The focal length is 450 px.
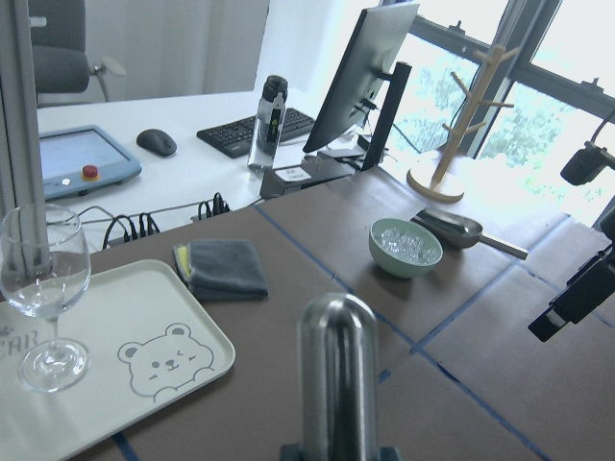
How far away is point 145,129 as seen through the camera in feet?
3.434

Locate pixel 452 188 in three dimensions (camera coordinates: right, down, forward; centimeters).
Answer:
(31.6, -9.7, 98.0)

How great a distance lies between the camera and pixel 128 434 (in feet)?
1.472

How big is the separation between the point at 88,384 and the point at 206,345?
0.132m

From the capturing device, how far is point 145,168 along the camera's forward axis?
94.5 centimetres

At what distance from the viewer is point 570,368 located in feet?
2.192

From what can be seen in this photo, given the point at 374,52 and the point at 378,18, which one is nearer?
the point at 378,18

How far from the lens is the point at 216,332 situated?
56.1 centimetres

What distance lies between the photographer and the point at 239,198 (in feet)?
3.113

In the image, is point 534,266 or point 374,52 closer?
point 534,266

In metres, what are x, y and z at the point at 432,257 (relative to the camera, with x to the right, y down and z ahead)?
(0.206, 0.041, 0.739)

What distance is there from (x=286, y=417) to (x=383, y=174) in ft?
1.990

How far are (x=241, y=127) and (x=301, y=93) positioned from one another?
1.004 ft

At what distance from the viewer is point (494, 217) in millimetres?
950

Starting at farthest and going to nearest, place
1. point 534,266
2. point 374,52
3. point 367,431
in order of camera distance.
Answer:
1. point 374,52
2. point 534,266
3. point 367,431

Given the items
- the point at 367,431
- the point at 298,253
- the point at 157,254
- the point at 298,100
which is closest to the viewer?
the point at 367,431

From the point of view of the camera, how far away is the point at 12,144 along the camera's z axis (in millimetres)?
491

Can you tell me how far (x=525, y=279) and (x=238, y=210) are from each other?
52.9 cm

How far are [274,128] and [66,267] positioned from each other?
0.714m

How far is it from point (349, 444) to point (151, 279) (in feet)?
1.776

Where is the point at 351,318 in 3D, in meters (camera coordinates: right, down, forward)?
(0.011, 0.022, 0.114)

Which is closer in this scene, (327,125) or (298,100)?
(327,125)

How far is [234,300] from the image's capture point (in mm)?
612
